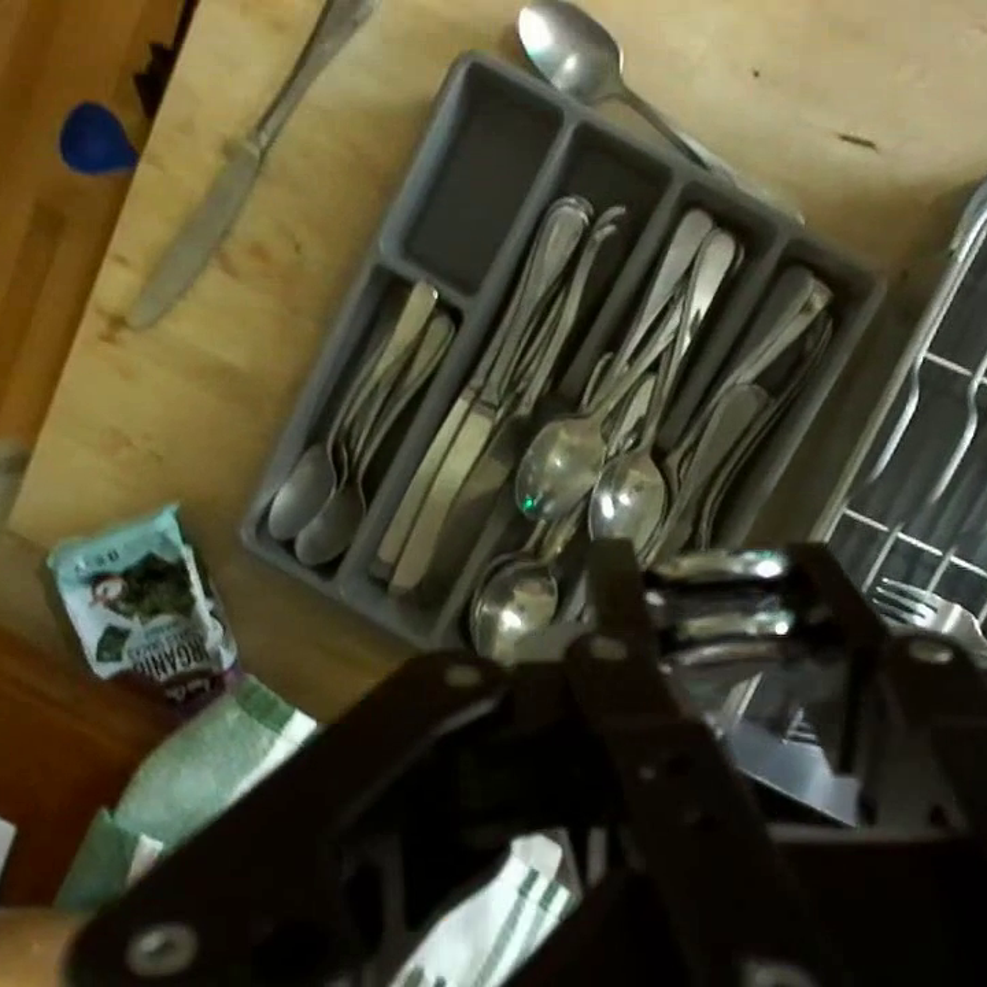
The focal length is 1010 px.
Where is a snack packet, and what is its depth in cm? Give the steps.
Pixel: (139, 603)
Opposite edges: (105, 531), (184, 700)
Apparent span = √((184 − 105)² + (700 − 531)²) = 187 px
True span ≈ 11.2 cm
Depth = focal length × true span / apparent span = 1010 × 11.2 / 187 = 60.5 cm
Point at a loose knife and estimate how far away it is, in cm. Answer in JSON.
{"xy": [221, 211], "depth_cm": 60.1}
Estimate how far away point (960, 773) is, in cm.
9.6
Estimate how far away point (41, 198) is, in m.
1.54
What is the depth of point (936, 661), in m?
0.12
